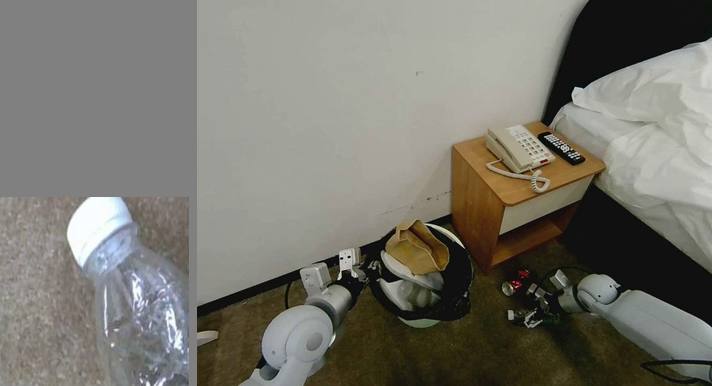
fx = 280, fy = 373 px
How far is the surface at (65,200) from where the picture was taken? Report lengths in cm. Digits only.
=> 18.3
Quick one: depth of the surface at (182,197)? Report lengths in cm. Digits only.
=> 16.4
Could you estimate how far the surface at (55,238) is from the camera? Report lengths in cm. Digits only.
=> 18.4
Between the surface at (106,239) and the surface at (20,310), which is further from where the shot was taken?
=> surface at (20,310)
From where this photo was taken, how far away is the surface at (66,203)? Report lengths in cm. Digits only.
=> 18.3
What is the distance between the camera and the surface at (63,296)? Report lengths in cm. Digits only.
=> 18.1
